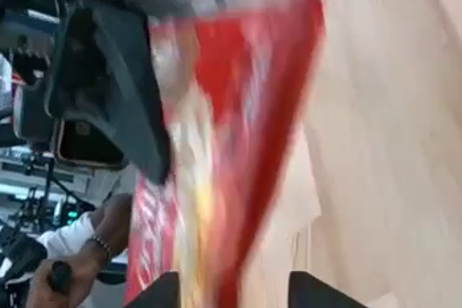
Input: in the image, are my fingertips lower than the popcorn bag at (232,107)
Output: yes
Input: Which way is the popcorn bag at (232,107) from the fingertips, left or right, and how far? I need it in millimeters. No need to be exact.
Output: 1 mm to the left
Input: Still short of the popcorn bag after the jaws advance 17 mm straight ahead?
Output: yes
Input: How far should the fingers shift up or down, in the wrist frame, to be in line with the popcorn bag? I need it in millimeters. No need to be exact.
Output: 41 mm up
